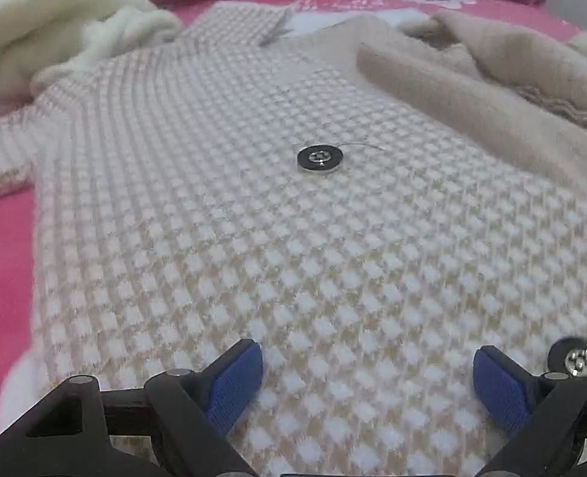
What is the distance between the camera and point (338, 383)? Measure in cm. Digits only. 14.4
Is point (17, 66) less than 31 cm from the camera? No.
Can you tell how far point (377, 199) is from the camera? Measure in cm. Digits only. 22.0
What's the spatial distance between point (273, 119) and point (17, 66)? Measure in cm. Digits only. 31.7
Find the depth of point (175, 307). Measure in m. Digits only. 0.168
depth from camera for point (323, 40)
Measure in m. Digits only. 0.453
